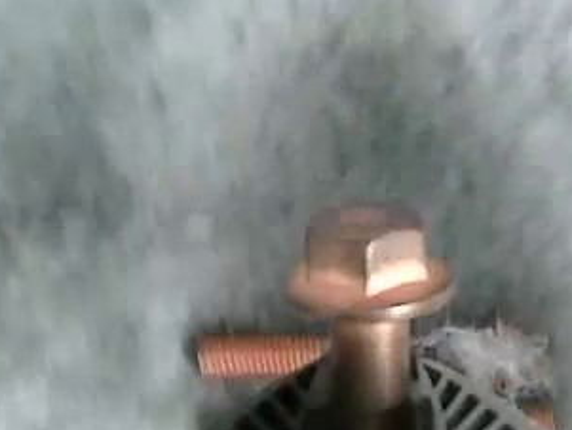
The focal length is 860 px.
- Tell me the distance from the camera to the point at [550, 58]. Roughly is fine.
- approx. 19 centimetres
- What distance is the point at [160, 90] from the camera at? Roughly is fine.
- approx. 19 centimetres
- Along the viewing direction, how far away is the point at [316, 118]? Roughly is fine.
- approx. 19 centimetres
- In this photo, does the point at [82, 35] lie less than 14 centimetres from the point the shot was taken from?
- no
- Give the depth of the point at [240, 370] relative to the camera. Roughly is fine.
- approx. 19 centimetres
